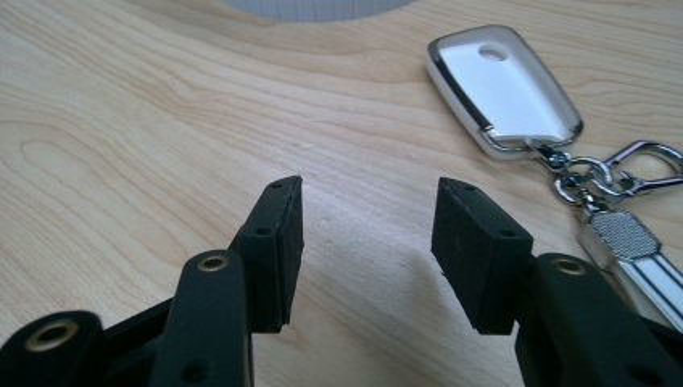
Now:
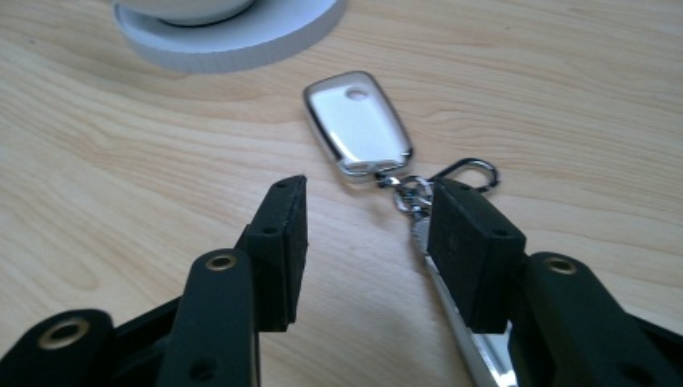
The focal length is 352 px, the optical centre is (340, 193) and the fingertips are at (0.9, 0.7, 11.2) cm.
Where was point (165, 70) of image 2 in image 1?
[250, 15]
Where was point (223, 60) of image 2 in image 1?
[322, 6]
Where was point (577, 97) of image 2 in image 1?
out of view
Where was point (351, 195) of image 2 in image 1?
[493, 176]
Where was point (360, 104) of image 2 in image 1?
[498, 65]
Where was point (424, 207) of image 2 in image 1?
[601, 197]
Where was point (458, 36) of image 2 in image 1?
out of view
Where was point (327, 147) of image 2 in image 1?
[467, 114]
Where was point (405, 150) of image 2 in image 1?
[572, 125]
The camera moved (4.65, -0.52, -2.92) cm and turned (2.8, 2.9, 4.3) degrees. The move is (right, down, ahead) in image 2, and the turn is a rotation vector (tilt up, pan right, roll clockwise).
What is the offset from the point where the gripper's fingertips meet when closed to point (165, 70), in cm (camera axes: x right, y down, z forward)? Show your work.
Same point in image 1: (250, 15)
Lens distortion: small
With the camera's turn undone = (250, 15) rotated by (-2.8, -2.9, -4.3) degrees = (221, 41)
Shift in x = 221 - 165 = 56 px
Pixels from centre = 221 - 340 = -119 px
Depth = (focal length * move right - pixels from centre * move ahead) / shift = (352 * 4.65 - (-119) * (-2.92)) / 56 = (1636.8 - 347.48) / 56 = 1289.32 / 56 = 23.0 cm
Right of the camera ~ -11.6 cm
Down from the camera ~ -8.1 cm
From the fingertips = (right, down, depth) - fingertips = (-11.6, -8.1, 23.0) - (0.9, 0.7, 11.2) = (-12.5, -8.8, 11.8) cm
Between the fingers? no
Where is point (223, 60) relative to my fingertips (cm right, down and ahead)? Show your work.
Same point in image 1: (322, 6)
Lens distortion: small
With the camera's turn undone = (322, 6) rotated by (-2.8, -2.9, -4.3) degrees = (292, 29)
Shift in x = 292 - 223 = 69 px
Pixels from centre = 292 - 340 = -48 px
Depth = (focal length * move right - pixels from centre * move ahead) / shift = (352 * 4.65 - (-48) * (-2.92)) / 69 = (1636.8 - 140.16) / 69 = 1496.64 / 69 = 21.7 cm
Right of the camera = (x - centre x) * depth / focal length = (223 - 340) * 21.7 / 352 = -7.2 cm
Down from the camera = (y - centre y) * depth / focal length = (60 - 193) * 21.7 / 352 = -8.2 cm
From the fingertips = (right, down, depth) - fingertips = (-7.2, -8.2, 21.7) - (0.9, 0.7, 11.2) = (-8.1, -8.9, 10.5) cm
Between the fingers? no
